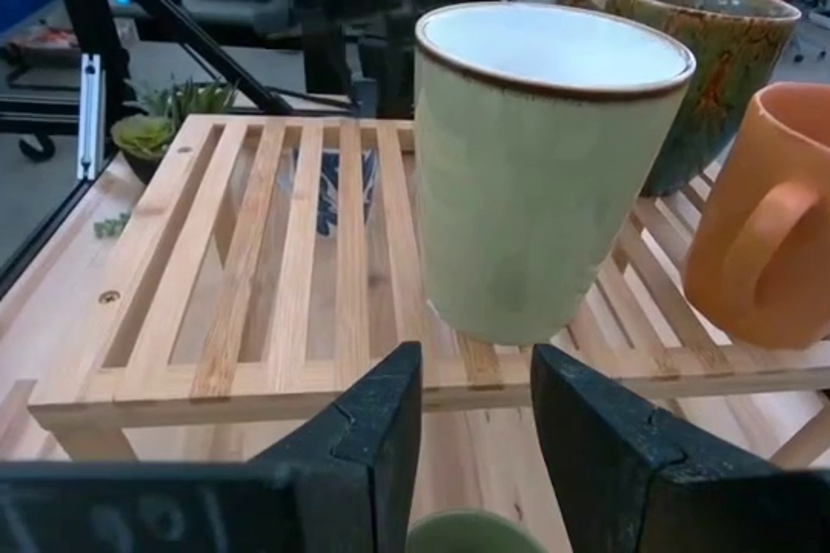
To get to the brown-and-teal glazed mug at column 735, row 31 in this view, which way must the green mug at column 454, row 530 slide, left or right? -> right
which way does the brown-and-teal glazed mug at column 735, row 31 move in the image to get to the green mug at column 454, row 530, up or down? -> down
